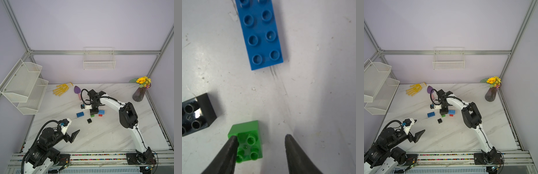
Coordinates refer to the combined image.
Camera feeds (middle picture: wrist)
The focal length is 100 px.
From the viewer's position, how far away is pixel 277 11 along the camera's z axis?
104 millimetres

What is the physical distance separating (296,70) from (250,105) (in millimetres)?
65

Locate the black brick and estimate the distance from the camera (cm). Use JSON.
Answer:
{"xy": [191, 114], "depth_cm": 9.3}

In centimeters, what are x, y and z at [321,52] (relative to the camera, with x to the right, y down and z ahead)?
(5.9, -3.7, 11.5)

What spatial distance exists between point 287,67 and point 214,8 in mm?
98

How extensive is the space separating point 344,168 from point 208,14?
0.790 ft

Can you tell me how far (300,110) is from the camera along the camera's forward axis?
123mm

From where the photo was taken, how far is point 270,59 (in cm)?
9.3

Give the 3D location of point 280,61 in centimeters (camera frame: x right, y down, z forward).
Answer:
(1.1, -2.3, 9.4)

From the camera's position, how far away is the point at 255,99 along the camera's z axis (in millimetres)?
115

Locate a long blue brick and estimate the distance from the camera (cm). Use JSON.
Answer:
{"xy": [261, 34], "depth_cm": 8.9}

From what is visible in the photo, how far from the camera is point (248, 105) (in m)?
0.12

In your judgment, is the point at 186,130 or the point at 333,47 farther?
the point at 333,47

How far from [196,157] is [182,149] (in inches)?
0.82

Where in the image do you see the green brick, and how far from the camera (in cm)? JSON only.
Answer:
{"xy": [246, 129], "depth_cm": 10.2}

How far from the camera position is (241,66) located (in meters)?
0.11

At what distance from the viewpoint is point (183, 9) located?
94 mm

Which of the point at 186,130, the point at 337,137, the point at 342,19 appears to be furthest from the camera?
the point at 337,137

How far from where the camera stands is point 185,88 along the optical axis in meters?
0.10

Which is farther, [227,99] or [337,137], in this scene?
[337,137]
